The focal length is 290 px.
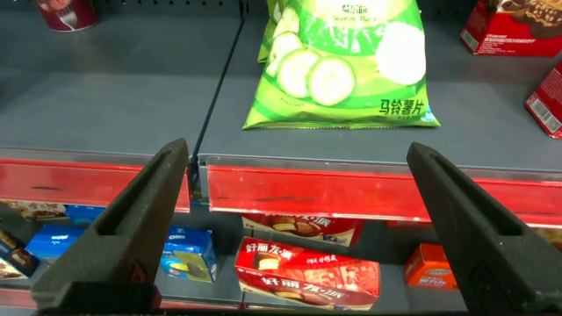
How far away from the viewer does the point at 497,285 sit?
0.234 ft

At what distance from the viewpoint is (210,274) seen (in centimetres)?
51.1

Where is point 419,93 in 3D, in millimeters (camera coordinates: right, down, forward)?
(109, -50, 222)

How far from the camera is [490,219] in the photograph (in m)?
0.083

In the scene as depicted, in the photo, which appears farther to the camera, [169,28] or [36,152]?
[169,28]

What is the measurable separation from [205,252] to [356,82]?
0.376m

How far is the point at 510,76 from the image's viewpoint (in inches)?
12.07

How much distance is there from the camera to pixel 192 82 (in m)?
0.295

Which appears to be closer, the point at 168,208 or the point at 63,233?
the point at 168,208

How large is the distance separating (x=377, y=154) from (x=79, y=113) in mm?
270

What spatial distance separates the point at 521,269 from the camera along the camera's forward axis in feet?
0.215

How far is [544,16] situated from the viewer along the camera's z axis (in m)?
0.299

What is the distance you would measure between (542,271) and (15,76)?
1.441 ft

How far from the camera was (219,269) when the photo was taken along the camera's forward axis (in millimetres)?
548

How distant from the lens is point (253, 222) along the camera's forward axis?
0.592 metres

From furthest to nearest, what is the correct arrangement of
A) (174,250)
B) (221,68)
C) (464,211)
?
(174,250), (221,68), (464,211)

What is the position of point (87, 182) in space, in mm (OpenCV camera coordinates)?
(-162, 21, 240)

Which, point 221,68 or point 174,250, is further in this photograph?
point 174,250

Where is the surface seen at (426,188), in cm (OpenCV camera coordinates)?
(5.5, 1.2, 10.7)

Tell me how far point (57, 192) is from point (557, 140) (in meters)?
0.434

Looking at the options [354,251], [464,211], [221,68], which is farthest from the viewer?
[354,251]

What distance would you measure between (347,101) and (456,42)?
0.787 ft

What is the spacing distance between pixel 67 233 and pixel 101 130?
1.118 ft
